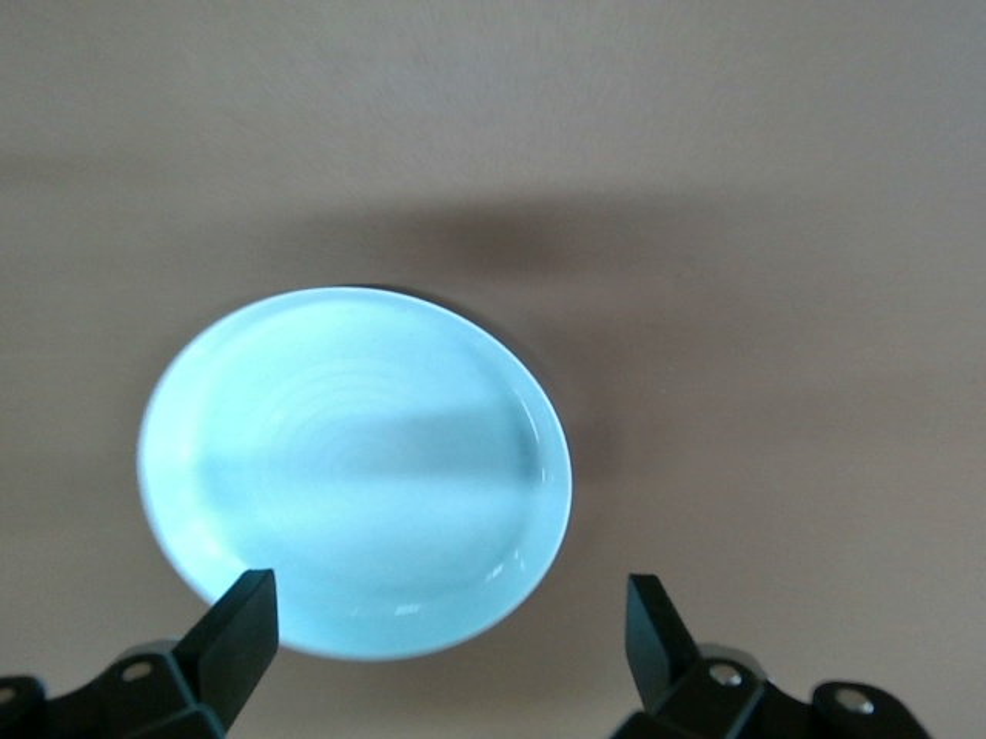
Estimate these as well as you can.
My fingers vs the plate @ <347, 439>: how far apart, left to right (m)? Answer in JSON. Use signs: + is right.

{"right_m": -0.055}

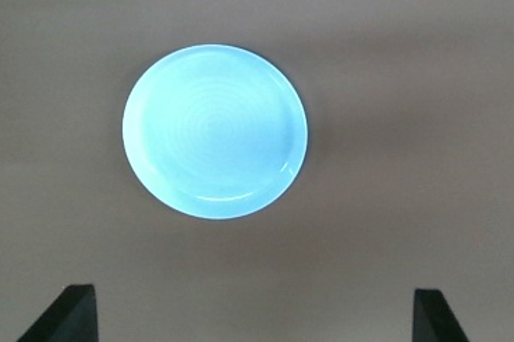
My fingers vs the plate @ <213, 118>: how far apart, left to right (m)? Answer in JSON. Use signs: + is right.

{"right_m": -0.070}

